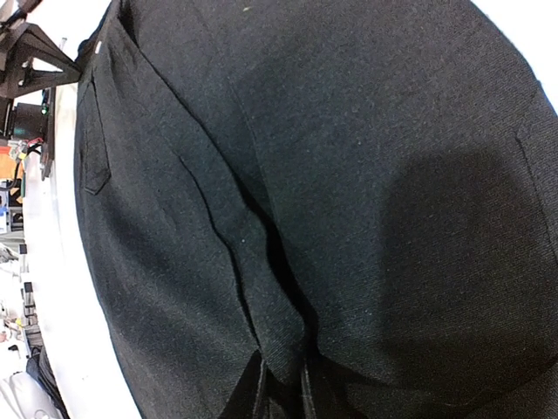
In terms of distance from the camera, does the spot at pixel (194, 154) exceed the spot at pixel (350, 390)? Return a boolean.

True

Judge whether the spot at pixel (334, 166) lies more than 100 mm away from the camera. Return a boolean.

False

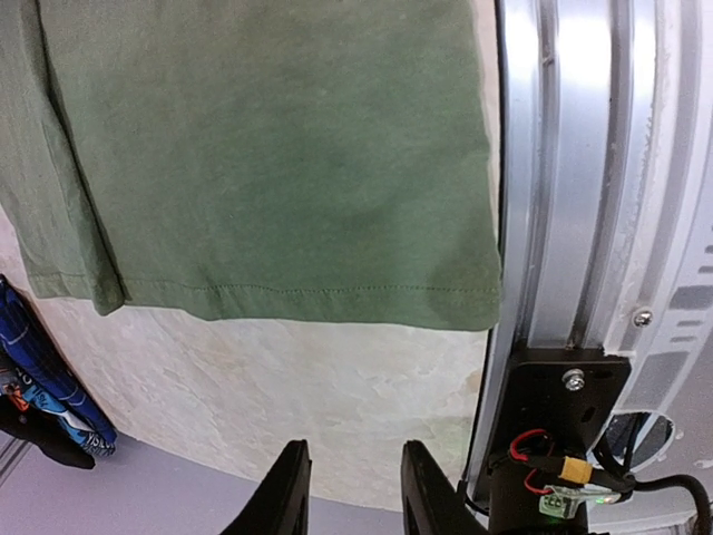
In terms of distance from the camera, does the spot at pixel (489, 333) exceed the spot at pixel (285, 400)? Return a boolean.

False

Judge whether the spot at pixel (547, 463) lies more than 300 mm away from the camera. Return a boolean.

False

